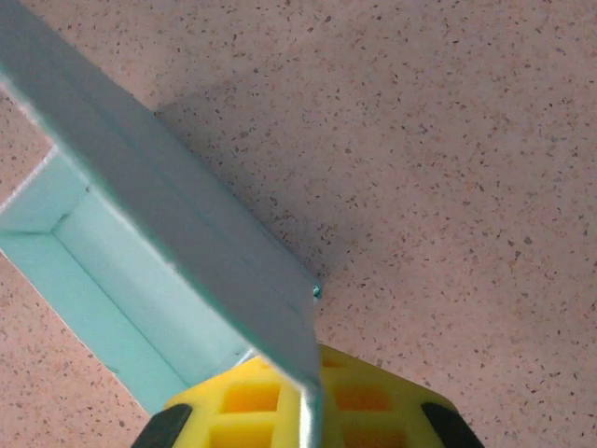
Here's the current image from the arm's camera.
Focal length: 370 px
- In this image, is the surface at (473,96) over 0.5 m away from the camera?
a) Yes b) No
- b
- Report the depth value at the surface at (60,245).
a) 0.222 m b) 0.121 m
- a
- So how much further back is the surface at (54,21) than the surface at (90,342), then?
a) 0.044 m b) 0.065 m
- a
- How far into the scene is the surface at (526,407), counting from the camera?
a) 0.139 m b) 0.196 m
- b
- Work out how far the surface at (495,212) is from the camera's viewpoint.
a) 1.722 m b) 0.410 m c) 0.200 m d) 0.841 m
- c
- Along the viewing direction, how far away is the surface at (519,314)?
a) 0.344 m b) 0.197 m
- b
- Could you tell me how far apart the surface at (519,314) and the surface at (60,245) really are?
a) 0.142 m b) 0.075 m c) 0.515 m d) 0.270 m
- d
